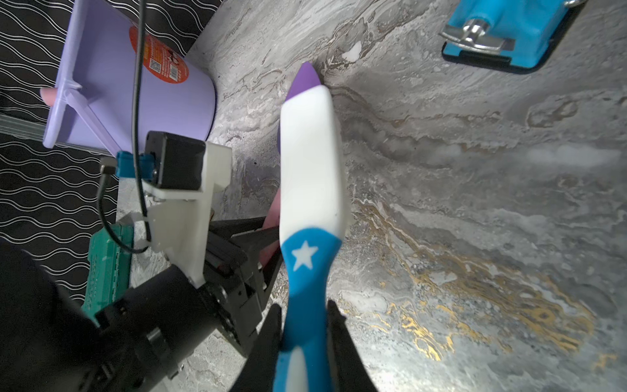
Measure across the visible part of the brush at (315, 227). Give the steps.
Physical size ≈ 3.3 cm
Edge pixels: (279, 226), (347, 228)
Size in pixels = √((347 − 279)² + (228 − 226)²) = 68 px
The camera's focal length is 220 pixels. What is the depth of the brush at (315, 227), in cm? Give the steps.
Distance from the camera = focal length × physical size / size in pixels = 220 × 3.3 / 68 = 10.7 cm
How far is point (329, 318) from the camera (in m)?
0.078
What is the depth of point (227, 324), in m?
0.160
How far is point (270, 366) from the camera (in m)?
0.061
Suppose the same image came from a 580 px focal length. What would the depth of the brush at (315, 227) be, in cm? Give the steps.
Distance from the camera = focal length × physical size / size in pixels = 580 × 3.3 / 68 = 28.1 cm
